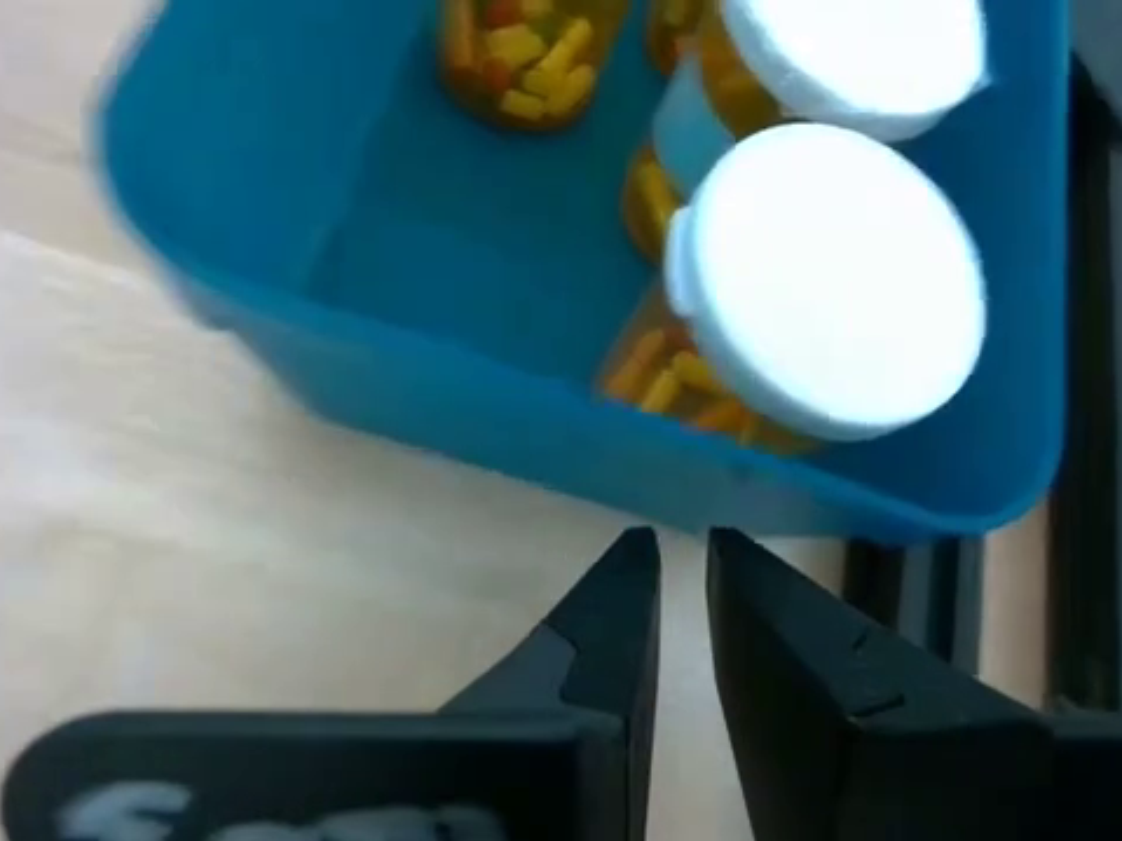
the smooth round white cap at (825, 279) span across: 1.7 inches
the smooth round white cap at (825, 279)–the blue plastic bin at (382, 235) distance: 3.7 inches
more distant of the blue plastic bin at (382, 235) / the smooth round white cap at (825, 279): The blue plastic bin
